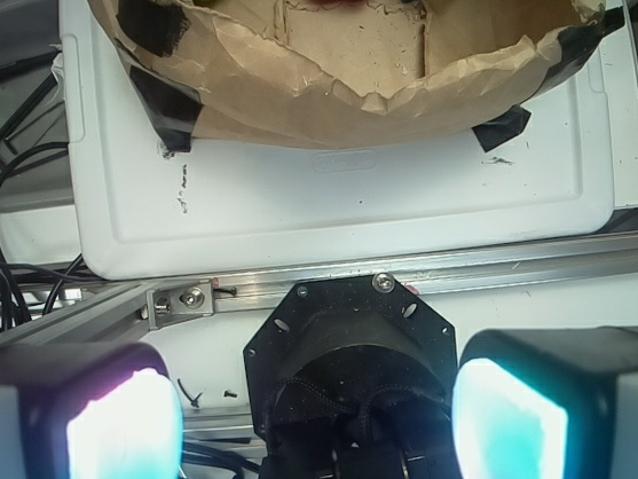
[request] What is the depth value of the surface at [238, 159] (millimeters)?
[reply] approx. 289 millimeters
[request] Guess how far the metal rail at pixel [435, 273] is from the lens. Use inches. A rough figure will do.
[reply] approx. 12 inches
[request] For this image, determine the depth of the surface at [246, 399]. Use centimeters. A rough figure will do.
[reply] approx. 32 centimeters
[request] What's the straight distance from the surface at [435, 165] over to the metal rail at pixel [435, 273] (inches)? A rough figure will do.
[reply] approx. 3 inches
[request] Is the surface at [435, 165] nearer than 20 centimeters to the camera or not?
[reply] no
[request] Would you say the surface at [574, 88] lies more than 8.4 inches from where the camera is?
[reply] yes
